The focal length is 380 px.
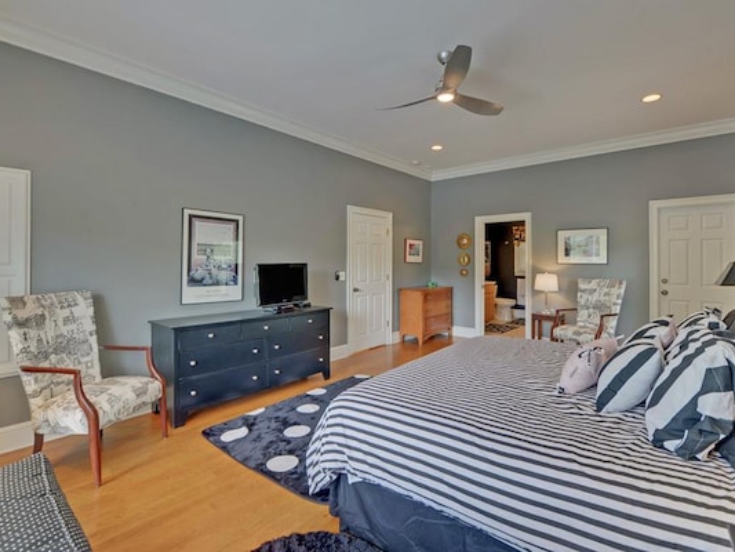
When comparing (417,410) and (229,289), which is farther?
(229,289)

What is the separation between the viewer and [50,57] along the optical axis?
9.35 ft

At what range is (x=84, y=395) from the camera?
2.33 m

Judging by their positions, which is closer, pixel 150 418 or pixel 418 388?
pixel 418 388

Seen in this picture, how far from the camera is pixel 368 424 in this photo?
167cm

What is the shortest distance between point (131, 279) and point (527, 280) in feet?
16.8

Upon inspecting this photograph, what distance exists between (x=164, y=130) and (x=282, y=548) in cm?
339

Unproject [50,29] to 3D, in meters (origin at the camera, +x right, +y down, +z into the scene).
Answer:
(-2.19, -1.71, 2.71)

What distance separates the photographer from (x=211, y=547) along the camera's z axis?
1761 millimetres

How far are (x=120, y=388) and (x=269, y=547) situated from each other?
1579 mm

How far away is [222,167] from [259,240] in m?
0.83

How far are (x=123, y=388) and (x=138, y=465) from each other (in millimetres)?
508

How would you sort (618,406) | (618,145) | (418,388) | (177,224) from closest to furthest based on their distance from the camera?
(618,406) < (418,388) < (177,224) < (618,145)

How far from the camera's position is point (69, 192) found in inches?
116

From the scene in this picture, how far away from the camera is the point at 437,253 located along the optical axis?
6885 mm

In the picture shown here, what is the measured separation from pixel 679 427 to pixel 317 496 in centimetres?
173

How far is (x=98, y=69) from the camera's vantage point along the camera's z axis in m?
3.05

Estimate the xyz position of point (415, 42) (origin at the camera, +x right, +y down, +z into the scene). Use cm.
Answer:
(36, -171, 274)

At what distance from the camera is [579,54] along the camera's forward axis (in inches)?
113

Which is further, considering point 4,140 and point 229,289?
point 229,289

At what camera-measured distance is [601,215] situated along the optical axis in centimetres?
509

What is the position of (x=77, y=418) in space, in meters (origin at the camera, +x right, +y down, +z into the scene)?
(-1.72, 0.85, 2.33)

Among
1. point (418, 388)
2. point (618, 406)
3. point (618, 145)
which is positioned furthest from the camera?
point (618, 145)
